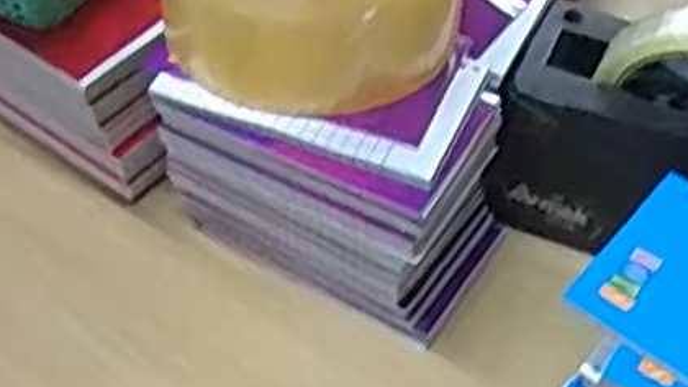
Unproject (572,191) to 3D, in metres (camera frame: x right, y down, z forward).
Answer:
(0.111, -0.001, 0.527)

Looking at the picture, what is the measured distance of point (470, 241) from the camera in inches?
20.95

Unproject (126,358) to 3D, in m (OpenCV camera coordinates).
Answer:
(-0.103, 0.078, 0.510)

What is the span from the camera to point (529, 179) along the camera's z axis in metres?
0.534

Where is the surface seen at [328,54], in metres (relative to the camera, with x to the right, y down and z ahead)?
(-0.007, -0.059, 0.460)

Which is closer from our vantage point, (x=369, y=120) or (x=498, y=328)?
(x=369, y=120)

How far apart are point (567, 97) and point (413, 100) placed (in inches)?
3.24

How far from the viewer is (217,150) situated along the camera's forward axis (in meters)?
0.495

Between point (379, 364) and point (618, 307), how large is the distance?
5.65 inches

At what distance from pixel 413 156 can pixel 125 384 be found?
0.566 feet

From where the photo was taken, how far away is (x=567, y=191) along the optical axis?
0.528m

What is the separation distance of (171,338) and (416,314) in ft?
0.393

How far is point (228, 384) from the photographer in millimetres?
504

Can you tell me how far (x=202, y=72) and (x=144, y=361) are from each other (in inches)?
5.47

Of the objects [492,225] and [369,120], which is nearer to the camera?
[369,120]

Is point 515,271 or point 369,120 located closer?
point 369,120

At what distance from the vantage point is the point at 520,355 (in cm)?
49.6

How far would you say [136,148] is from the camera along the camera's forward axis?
1.789 feet

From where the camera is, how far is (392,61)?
47.5 centimetres

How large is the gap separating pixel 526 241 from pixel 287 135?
14.9 cm

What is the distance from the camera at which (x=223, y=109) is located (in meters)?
0.466
